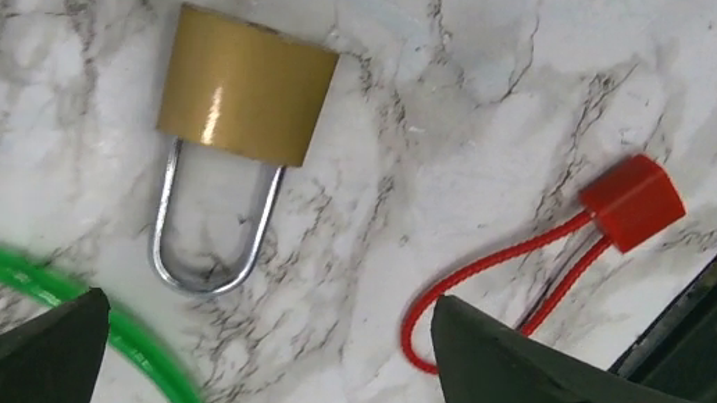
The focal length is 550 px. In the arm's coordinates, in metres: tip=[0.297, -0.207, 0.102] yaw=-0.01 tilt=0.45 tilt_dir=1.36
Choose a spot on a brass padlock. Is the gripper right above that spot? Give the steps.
Brass padlock: pixel (248, 88)
Where the gripper would land: (258, 199)
Offset right in the picture ≈ -0.002 m
Offset up in the picture ≈ 0.049 m
Picture right, in the arm's axes = (cos(yaw), sin(yaw)) = (cos(-0.01), sin(-0.01)) = (1.000, -0.010)
Picture up, in the arm's axes = (-sin(yaw), cos(yaw)) = (0.010, 1.000)
Move = offset right × picture right + offset up × picture up = -0.002 × (1.000, -0.010) + 0.049 × (0.010, 1.000) = (-0.002, 0.049) m
Target = tip + move = (0.297, -0.207) + (-0.002, 0.049) = (0.295, -0.158) m
Length of the move = √((-0.002)² + 0.049²) = 0.049 m
Lined up (within 0.02 m)? 0.049 ≥ 0.02, so no
